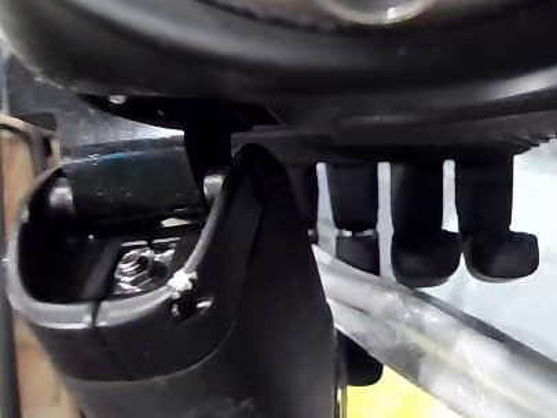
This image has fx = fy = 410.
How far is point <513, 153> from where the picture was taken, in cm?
9.3cm
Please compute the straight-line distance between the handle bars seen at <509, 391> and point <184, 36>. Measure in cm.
10.4cm
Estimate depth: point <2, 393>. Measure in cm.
35.3cm
